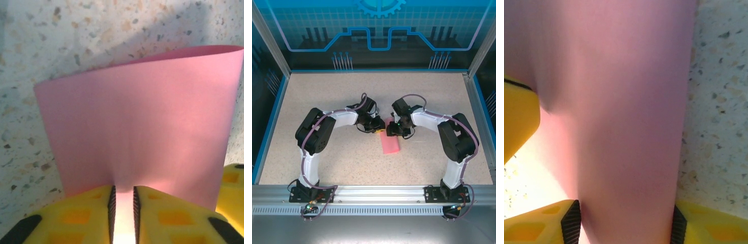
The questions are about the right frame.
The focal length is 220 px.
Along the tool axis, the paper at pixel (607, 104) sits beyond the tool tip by 0.008 metres.
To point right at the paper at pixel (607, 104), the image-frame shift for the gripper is up.
